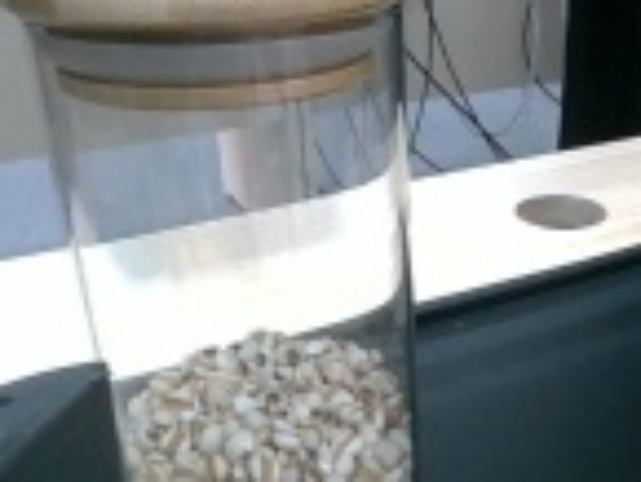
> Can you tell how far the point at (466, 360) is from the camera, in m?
0.356 m or so.
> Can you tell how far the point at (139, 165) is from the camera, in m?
Around 0.162 m.
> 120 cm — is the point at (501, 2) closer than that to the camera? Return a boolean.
False
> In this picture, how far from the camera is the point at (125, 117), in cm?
It's roughly 15.9 cm from the lens.
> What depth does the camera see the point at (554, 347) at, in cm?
Approximately 36.1 cm.
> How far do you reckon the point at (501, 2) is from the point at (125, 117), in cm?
My estimate is 191.3 cm.
